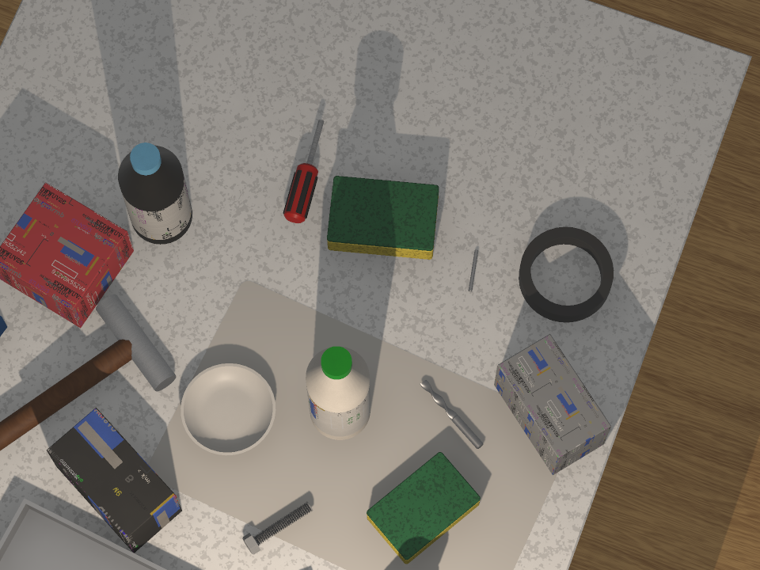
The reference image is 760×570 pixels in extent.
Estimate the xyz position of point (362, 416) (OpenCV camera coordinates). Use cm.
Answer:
(-1.8, 13.3, 225.1)

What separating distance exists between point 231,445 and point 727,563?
951mm

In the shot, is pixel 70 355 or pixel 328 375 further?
pixel 70 355

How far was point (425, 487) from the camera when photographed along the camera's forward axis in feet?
7.41

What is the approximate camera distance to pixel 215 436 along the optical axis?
7.547 ft

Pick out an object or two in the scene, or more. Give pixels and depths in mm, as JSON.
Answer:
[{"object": "box", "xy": [63, 255], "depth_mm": 2297}, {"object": "hammer", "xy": [94, 371], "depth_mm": 2301}]

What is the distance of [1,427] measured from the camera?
2.28 metres

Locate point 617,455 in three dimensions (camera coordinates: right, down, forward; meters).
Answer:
(0.325, 0.233, 3.030)

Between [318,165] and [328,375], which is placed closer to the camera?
[328,375]

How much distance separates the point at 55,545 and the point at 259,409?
25.0 cm

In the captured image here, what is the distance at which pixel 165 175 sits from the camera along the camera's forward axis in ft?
7.35

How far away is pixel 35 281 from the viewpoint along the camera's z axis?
2.29 m

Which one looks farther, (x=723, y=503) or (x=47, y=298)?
(x=723, y=503)

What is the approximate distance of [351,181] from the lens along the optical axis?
92.68 inches

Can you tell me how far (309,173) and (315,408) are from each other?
0.936 ft

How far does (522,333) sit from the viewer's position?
2.34 m

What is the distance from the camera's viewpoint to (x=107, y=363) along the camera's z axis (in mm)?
2304

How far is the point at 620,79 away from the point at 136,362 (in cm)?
61.2
